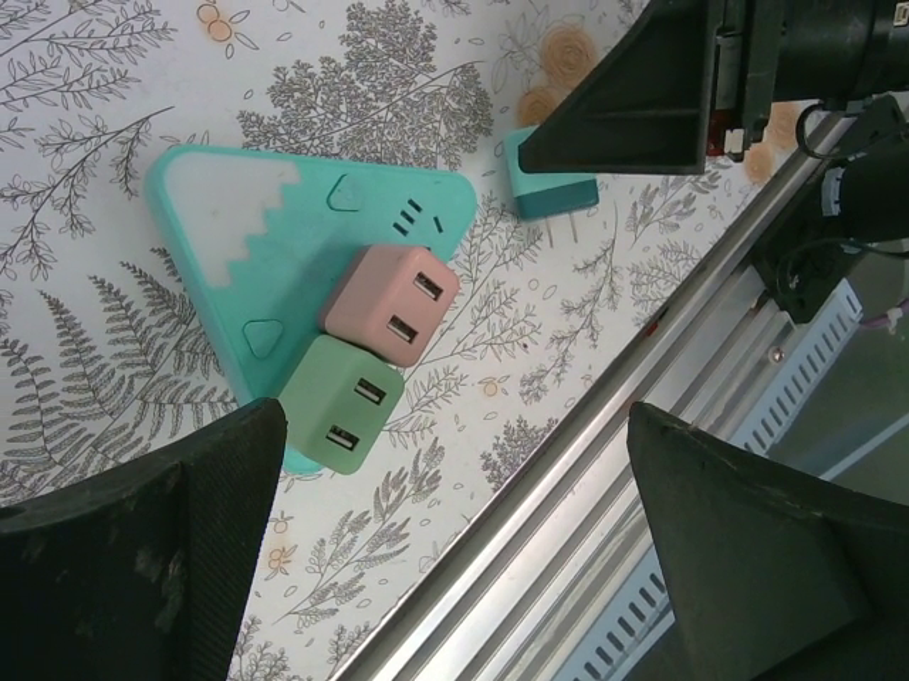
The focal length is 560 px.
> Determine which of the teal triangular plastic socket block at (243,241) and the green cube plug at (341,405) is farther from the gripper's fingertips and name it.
The teal triangular plastic socket block.
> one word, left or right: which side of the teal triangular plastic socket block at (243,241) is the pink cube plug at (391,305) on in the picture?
Right.
